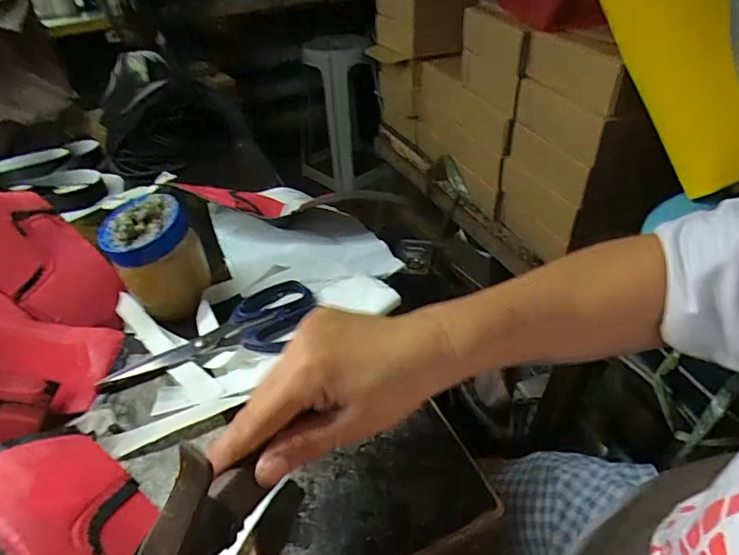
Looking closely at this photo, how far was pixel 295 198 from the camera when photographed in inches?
24.12

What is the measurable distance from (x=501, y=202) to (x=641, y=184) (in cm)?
27.0

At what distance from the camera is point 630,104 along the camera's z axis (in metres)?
0.659

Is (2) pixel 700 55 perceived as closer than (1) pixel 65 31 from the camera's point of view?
Yes

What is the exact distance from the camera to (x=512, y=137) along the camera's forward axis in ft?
2.828

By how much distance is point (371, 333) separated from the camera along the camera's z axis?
278 mm

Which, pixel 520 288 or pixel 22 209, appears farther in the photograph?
pixel 22 209

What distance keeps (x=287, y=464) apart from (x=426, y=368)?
0.286 ft

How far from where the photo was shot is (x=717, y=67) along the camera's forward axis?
2.199ft

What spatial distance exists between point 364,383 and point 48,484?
0.187m

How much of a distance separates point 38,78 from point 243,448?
1.217 metres

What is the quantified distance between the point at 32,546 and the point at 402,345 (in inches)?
8.23

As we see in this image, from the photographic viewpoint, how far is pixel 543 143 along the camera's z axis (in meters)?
0.901

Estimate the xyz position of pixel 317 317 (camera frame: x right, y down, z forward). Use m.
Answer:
(-0.031, 0.024, 0.287)

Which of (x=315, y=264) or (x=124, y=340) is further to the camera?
(x=315, y=264)

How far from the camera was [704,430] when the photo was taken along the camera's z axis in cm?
46.2

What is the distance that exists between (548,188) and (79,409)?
0.920 metres

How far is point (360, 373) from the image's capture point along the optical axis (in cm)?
25.0

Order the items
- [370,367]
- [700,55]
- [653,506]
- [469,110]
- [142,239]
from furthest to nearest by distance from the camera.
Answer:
[469,110] → [700,55] → [142,239] → [653,506] → [370,367]

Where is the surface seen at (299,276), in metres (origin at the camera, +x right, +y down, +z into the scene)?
(-0.072, -0.001, 0.494)

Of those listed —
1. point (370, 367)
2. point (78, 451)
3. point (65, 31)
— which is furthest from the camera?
point (65, 31)

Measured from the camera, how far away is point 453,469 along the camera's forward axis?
33.0cm

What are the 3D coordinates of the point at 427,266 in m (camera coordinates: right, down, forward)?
(0.160, -0.031, 1.327)
